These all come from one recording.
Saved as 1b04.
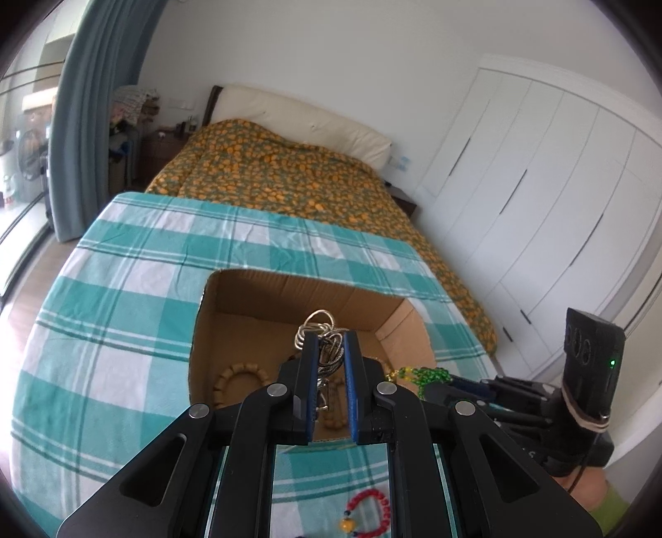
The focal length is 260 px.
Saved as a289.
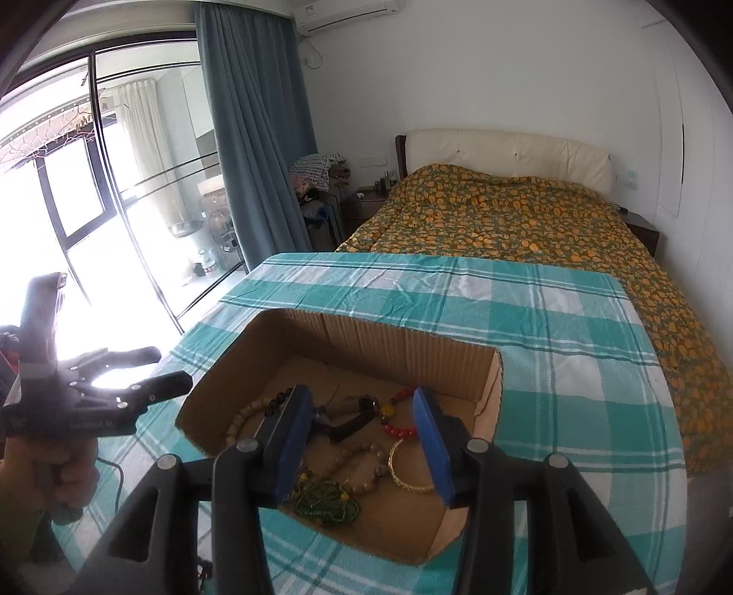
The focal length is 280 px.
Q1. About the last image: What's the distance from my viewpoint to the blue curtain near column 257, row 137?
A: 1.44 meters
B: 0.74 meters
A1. A: 1.44 meters

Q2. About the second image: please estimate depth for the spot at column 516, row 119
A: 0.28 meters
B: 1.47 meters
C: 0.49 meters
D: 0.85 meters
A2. B: 1.47 meters

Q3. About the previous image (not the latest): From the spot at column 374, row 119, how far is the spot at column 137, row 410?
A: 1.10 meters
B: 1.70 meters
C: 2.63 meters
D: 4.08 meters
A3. C: 2.63 meters

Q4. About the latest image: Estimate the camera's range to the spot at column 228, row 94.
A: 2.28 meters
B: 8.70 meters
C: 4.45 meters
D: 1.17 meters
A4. D: 1.17 meters

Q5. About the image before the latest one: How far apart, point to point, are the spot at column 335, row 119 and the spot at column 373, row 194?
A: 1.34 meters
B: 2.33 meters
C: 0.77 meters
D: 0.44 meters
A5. C: 0.77 meters

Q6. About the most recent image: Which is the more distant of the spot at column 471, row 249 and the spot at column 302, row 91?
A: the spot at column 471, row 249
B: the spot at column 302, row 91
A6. B: the spot at column 302, row 91

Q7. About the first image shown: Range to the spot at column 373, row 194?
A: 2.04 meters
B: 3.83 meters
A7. A: 2.04 meters

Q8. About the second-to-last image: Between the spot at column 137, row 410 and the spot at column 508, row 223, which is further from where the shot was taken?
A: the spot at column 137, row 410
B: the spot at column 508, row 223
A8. B: the spot at column 508, row 223

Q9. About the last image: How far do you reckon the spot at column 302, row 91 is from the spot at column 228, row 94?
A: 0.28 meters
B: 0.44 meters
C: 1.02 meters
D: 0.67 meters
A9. C: 1.02 meters

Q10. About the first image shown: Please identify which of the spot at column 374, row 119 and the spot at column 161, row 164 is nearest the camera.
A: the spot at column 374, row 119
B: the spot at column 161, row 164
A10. B: the spot at column 161, row 164

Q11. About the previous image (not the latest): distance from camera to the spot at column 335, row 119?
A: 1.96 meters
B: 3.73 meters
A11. A: 1.96 meters

